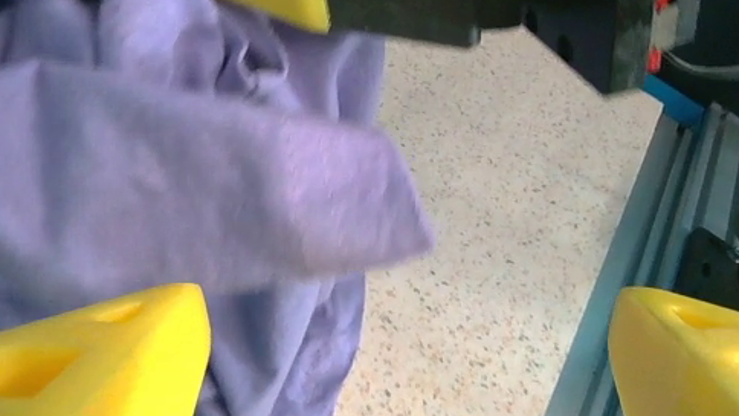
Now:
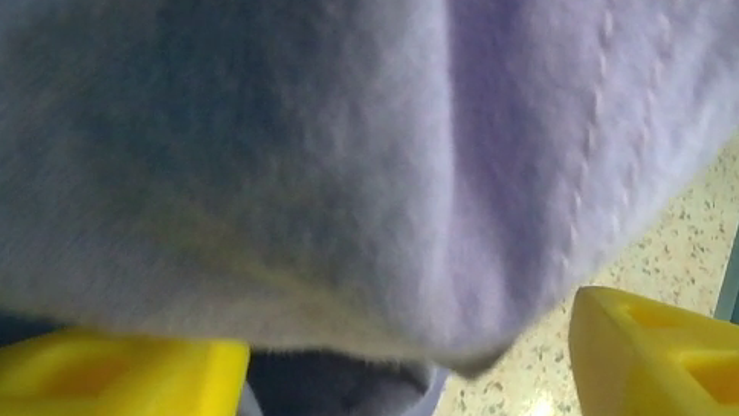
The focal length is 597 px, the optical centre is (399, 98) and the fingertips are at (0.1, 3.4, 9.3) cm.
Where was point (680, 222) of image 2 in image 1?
[519, 343]
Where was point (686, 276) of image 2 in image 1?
[520, 387]
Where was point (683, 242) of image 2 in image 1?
[520, 360]
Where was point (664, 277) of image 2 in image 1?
[500, 390]
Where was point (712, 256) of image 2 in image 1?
[545, 370]
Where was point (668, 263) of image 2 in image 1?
[504, 378]
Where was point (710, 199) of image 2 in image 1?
[548, 322]
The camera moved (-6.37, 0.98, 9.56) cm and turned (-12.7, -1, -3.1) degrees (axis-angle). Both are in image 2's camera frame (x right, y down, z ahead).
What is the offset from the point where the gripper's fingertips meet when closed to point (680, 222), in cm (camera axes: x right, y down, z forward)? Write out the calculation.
Same point in image 1: (519, 343)
Lens distortion: small
With the camera's turn undone = (519, 343) rotated by (12.7, 1, 3.1) degrees = (513, 206)
Shift in x = 513 - 680 = -167 px
Pixels from centre = 513 - 399 = 114 px
Depth = (focal length * move right - pixels from centre * move ahead) / shift = (597 * (-6.37) - 114 * 9.56) / (-167) = (-3802.89 - 1089.84) / (-167) = -4892.73 / (-167) = 29.3 cm
Right of the camera = (x - centre x) * depth / focal length = (680 - 399) * 29.3 / 597 = 13.8 cm
Down from the camera = (y - centre y) * depth / focal length = (222 - 98) * 29.3 / 597 = 6.1 cm
Offset = (right, down, depth) - fingertips = (13.8, 6.1, 29.3) - (0.1, 3.4, 9.3) = (13.7, 2.7, 20.0) cm
Is that point where the fingertips would close? no
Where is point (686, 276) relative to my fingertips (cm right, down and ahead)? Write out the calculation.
Same point in image 1: (520, 387)
Lens distortion: small
With the camera's turn undone = (520, 387) rotated by (12.7, 1, 3.1) degrees = (510, 244)
Shift in x = 510 - 686 = -176 px
Pixels from centre = 510 - 399 = 111 px
Depth = (focal length * move right - pixels from centre * move ahead) / shift = (597 * (-6.37) - 111 * 9.56) / (-176) = (-3802.89 - 1061.16) / (-176) = -4864.05 / (-176) = 27.6 cm
Right of the camera = (x - centre x) * depth / focal length = (686 - 399) * 27.6 / 597 = 13.3 cm
Down from the camera = (y - centre y) * depth / focal length = (276 - 98) * 27.6 / 597 = 8.2 cm
Offset = (right, down, depth) - fingertips = (13.3, 8.2, 27.6) - (0.1, 3.4, 9.3) = (13.2, 4.8, 18.3) cm
Is that point where the fingertips would close? no
